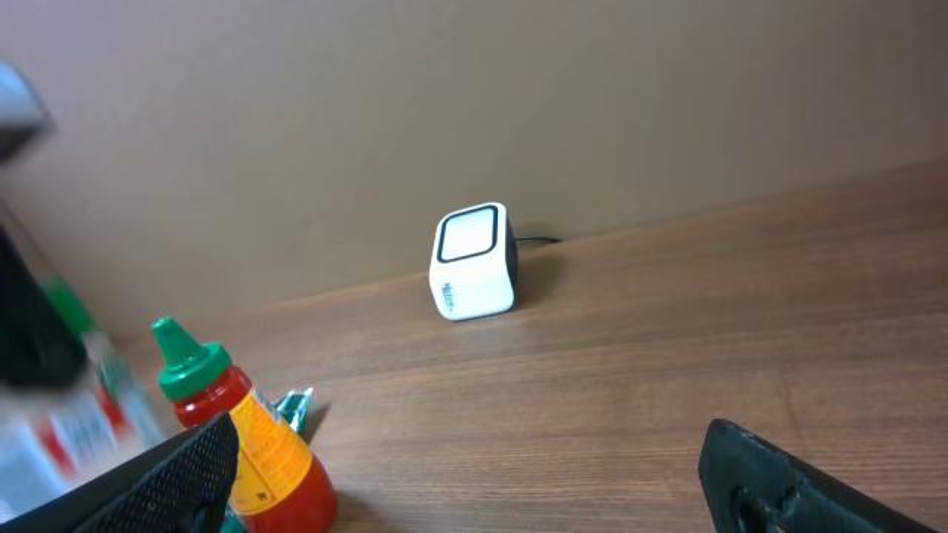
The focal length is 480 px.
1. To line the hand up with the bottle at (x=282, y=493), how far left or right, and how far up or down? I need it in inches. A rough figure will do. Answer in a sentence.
The planar move that aligns the end effector with the bottle at (x=282, y=493) is 5 in to the left and 8 in down.
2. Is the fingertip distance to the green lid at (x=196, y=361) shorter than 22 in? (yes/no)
yes
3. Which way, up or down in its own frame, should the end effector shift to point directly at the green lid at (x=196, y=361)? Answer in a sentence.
In the gripper's own frame, pointing straight at the green lid at (x=196, y=361) requires the gripper to move down.
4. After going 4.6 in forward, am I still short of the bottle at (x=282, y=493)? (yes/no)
yes
